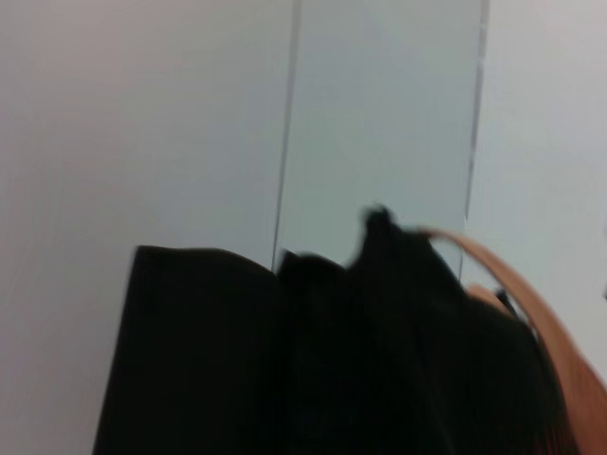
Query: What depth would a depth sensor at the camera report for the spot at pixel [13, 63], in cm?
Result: 41
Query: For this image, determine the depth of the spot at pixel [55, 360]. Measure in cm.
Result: 44
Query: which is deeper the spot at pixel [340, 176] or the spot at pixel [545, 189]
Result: spot at pixel [545, 189]
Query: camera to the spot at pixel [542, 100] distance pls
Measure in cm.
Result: 82
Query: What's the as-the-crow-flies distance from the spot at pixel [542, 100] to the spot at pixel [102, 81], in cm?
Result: 62
